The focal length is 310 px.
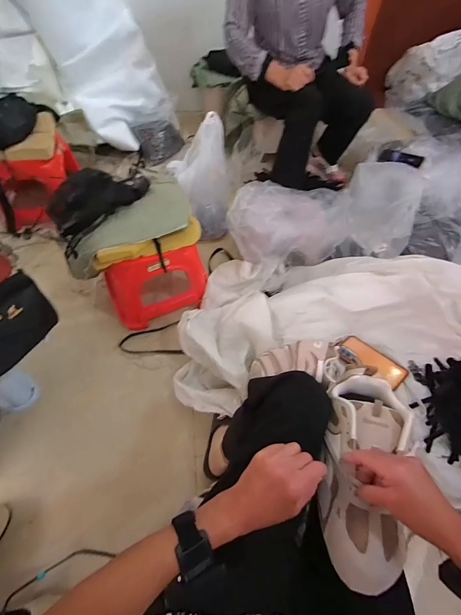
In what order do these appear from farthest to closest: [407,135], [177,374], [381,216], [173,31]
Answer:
1. [407,135]
2. [173,31]
3. [381,216]
4. [177,374]

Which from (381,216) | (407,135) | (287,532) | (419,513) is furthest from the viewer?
(407,135)

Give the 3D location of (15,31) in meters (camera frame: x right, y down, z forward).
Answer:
(-0.892, -1.146, 1.275)

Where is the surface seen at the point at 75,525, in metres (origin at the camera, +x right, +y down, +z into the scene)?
(-0.362, 0.506, 0.715)

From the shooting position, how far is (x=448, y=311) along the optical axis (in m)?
0.729

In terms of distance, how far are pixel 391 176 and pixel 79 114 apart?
1.265 m

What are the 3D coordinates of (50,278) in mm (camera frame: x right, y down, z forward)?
(-650, -105, 1107)

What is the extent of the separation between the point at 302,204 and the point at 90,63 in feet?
3.601

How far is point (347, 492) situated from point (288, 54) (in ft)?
4.362

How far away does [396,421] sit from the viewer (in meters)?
0.438

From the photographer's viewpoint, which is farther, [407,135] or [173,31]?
[407,135]

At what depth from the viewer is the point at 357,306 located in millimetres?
874

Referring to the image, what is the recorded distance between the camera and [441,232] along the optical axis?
1.104 metres

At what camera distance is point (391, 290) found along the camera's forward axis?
80.3cm

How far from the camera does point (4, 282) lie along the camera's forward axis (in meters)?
0.634

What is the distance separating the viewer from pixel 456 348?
73.2 centimetres

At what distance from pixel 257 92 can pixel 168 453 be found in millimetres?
1264

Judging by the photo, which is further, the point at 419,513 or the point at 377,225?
the point at 377,225

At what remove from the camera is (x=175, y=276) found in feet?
3.429

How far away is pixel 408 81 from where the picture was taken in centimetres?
192.2

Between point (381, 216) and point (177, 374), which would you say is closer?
point (177, 374)

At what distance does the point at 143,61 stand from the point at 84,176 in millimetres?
968

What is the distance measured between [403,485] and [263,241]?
779mm
